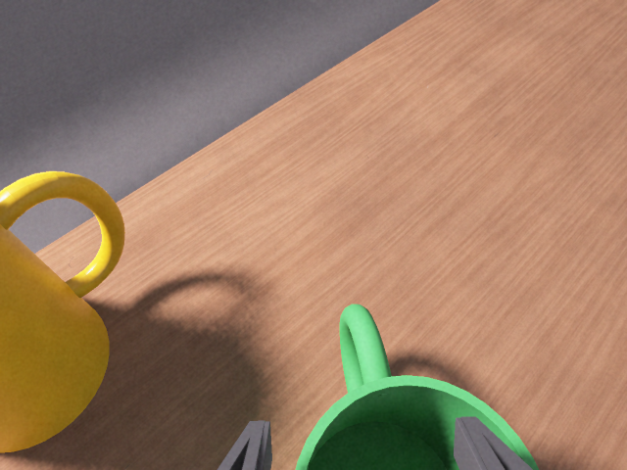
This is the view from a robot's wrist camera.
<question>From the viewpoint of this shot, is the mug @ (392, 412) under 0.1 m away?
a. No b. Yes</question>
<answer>a.</answer>
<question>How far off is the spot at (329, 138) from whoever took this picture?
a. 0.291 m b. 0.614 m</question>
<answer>a.</answer>
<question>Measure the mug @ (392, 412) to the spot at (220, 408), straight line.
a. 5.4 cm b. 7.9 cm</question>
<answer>b.</answer>
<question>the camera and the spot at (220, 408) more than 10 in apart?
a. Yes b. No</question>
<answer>b.</answer>
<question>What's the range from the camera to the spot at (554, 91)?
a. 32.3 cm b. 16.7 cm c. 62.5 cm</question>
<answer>a.</answer>
